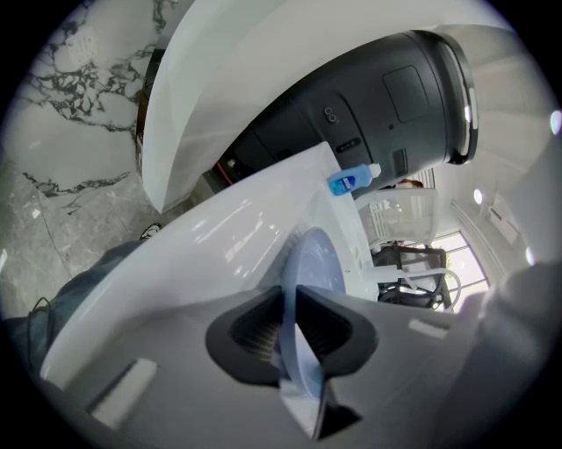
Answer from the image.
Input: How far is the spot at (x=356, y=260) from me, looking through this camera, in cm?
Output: Around 35.7 cm
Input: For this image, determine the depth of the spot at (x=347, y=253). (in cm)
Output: Around 33.2 cm
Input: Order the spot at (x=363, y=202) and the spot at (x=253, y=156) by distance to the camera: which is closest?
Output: The spot at (x=253, y=156)
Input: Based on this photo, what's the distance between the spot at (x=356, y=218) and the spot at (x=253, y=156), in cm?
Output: Around 43.7 cm
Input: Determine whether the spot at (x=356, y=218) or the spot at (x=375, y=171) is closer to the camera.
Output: The spot at (x=375, y=171)
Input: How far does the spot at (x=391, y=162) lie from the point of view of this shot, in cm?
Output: Around 37.3 cm
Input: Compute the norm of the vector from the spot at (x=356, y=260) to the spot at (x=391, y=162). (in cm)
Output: Around 37.2 cm
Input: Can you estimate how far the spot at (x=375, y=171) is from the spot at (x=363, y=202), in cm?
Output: Around 50.2 cm
